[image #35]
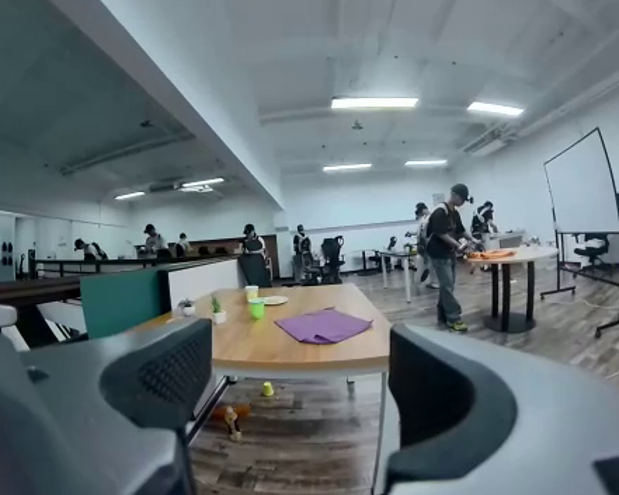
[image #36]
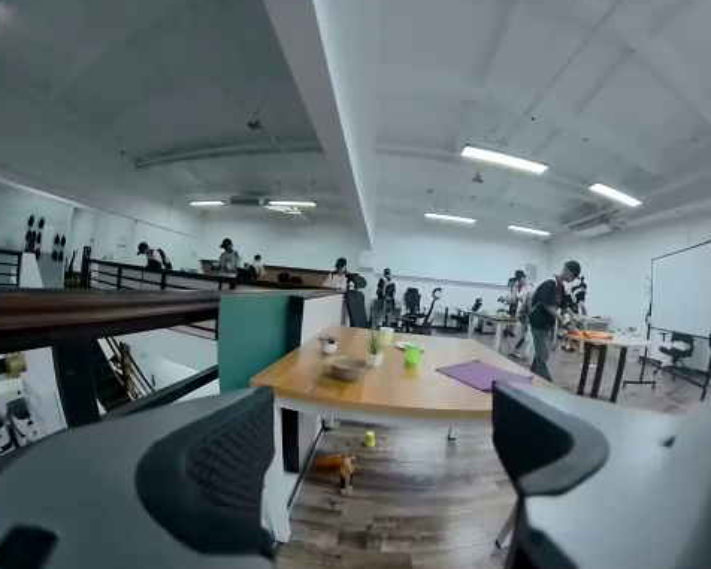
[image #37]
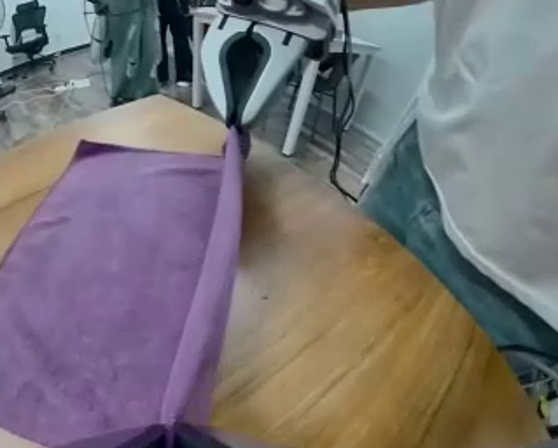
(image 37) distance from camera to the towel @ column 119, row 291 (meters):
0.154
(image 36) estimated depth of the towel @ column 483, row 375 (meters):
0.733
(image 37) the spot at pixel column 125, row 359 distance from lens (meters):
0.124
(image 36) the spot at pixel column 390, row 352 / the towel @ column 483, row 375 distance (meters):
0.411
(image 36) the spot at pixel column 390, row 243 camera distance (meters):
5.533
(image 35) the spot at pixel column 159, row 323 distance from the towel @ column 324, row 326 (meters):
0.700
